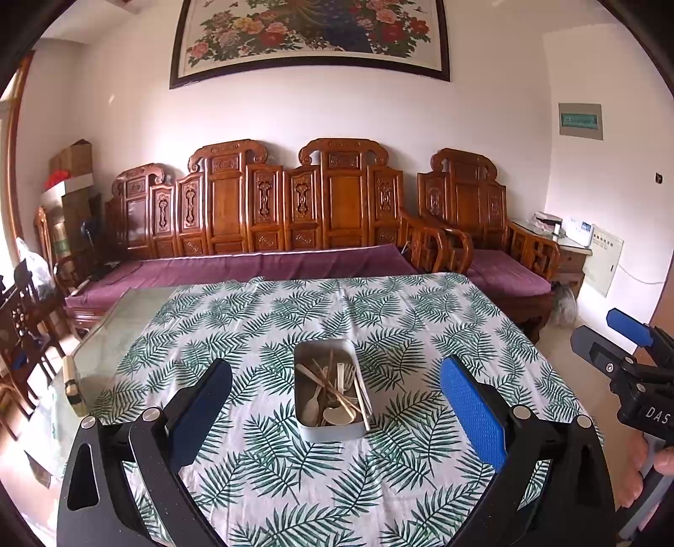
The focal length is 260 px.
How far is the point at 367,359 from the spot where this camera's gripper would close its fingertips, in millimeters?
440

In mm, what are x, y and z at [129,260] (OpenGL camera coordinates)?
(-1437, 182, -1366)

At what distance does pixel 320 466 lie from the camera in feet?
1.07

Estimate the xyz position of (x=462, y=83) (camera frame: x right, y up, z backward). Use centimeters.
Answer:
(84.1, 135.8, -117.3)

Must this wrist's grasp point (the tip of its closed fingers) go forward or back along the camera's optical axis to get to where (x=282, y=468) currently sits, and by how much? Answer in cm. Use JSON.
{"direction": "forward", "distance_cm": 19.1}

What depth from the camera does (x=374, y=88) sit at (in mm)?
1208

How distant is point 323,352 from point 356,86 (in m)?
1.49

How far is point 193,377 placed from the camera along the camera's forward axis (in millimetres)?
474

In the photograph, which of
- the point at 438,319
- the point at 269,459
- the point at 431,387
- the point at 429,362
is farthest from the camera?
the point at 438,319

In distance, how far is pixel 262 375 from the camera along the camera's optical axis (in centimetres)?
49.9

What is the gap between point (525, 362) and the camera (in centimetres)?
49.7

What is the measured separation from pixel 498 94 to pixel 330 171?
1.40m

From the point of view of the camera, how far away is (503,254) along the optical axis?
1.44 m

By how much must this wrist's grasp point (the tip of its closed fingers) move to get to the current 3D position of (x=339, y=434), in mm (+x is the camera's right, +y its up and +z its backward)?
(4, -196, -227)

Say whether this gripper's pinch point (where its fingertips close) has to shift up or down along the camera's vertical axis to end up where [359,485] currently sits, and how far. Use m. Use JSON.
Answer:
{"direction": "down", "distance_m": 0.258}

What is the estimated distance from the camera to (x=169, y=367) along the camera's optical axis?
488 millimetres

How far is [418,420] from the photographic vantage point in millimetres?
402

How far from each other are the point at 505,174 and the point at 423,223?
38.76 inches

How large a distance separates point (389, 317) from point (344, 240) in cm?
86.7

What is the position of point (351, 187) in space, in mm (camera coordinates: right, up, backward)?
(85, 562, -1402)

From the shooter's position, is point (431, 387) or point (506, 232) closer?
point (431, 387)

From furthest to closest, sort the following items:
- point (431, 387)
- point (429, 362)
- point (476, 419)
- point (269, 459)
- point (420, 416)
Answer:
1. point (429, 362)
2. point (431, 387)
3. point (420, 416)
4. point (269, 459)
5. point (476, 419)

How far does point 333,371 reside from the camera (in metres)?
0.50

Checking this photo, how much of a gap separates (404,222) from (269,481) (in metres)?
1.41

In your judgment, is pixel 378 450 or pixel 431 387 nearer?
pixel 378 450

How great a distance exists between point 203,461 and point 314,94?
1.67m

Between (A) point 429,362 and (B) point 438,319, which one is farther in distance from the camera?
(B) point 438,319
